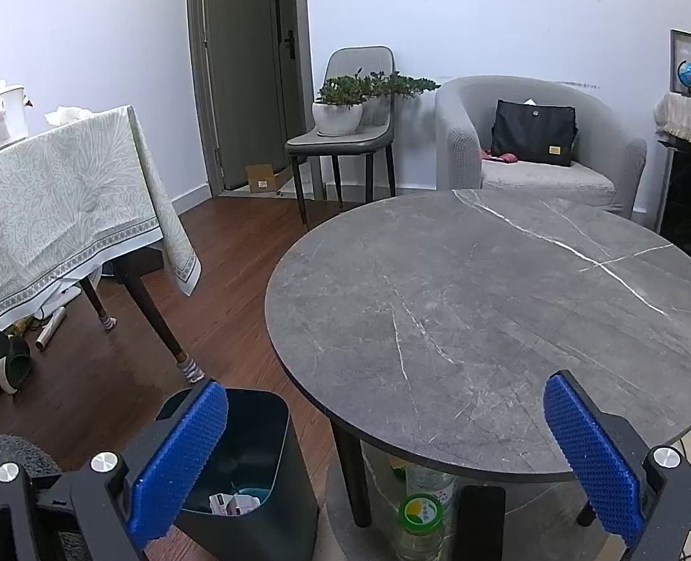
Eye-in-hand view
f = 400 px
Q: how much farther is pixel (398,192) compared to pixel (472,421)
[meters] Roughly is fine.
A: 1.8 meters
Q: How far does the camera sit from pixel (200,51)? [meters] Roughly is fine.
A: 2.1 meters
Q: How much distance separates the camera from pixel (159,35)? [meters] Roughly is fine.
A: 1.8 meters
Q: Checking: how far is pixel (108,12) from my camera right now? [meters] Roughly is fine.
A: 1.5 meters
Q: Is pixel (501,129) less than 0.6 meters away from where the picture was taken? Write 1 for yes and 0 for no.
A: 0
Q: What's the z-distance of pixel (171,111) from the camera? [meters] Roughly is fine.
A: 2.1 meters
